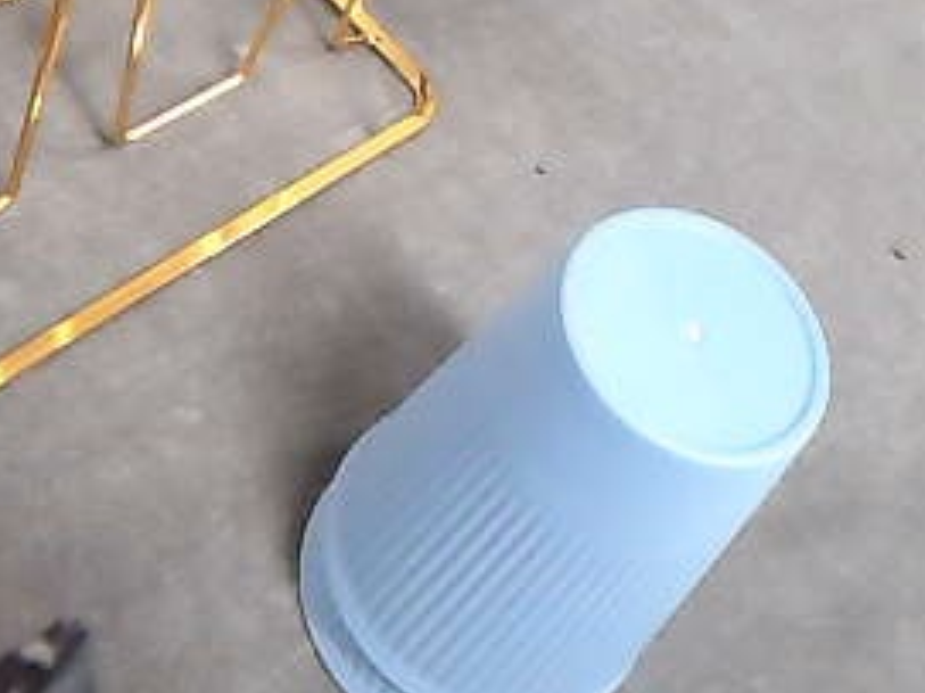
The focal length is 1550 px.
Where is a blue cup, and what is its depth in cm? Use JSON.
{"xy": [523, 524], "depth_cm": 30.1}
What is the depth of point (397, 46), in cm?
48.1
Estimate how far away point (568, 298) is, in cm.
28.1
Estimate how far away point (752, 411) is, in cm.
28.7
